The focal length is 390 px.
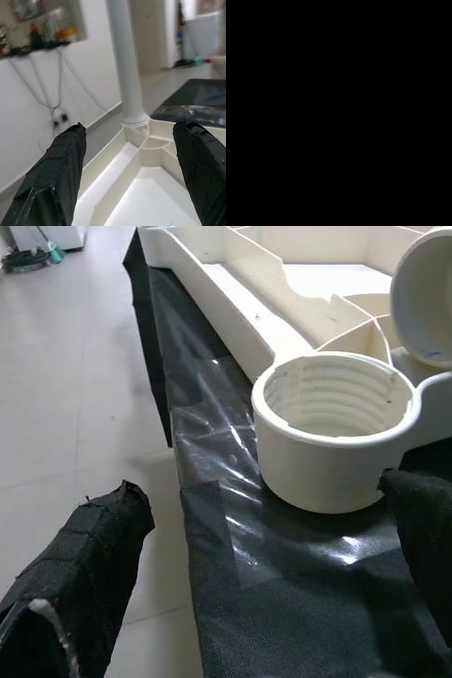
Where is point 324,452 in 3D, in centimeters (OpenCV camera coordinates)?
(3.1, 0.0, 11.8)

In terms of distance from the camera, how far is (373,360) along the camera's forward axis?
0.146 metres

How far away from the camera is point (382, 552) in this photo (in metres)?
0.125

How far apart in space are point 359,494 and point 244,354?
0.114m

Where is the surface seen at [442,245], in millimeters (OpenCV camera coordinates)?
(79, -76, 136)

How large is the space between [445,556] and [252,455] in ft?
0.339

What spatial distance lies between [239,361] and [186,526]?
11.8 centimetres

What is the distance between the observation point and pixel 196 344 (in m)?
0.259

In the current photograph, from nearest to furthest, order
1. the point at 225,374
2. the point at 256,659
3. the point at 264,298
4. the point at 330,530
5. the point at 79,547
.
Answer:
the point at 79,547 < the point at 256,659 < the point at 330,530 < the point at 225,374 < the point at 264,298

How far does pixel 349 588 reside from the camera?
0.116m

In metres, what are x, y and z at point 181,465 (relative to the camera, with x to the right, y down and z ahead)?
(-0.020, 0.006, 0.175)

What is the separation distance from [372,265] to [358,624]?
1.069 feet

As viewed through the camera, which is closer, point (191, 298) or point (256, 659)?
point (256, 659)

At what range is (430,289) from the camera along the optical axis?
14.6 centimetres

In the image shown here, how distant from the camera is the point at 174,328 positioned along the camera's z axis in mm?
283

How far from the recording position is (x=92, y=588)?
71 mm

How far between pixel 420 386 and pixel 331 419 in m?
0.043

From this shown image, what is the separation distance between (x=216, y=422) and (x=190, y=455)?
0.084ft

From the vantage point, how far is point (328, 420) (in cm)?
16.8

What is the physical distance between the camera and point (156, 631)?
83.4cm

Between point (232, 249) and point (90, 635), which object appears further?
point (232, 249)

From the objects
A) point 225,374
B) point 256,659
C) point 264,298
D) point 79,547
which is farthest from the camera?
point 264,298

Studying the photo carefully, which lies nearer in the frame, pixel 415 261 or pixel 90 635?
pixel 90 635
